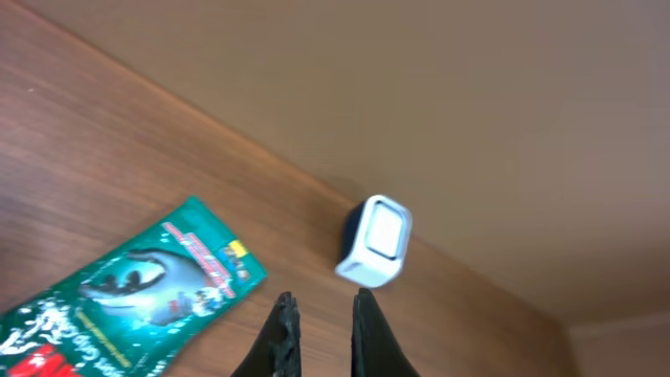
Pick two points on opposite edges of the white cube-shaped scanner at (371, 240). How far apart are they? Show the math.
True span ≈ 10.1 cm
Edge pixels: (344, 234), (406, 248)
Apparent span = √((406 − 344)² + (248 − 234)²) = 64 px
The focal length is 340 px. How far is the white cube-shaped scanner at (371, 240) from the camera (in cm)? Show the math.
Depth = focal length × true span ÷ apparent span = 340 × 10.1 ÷ 64 = 53.7 cm
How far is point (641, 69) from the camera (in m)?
0.379
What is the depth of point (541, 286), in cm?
74.7
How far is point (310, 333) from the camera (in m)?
0.450
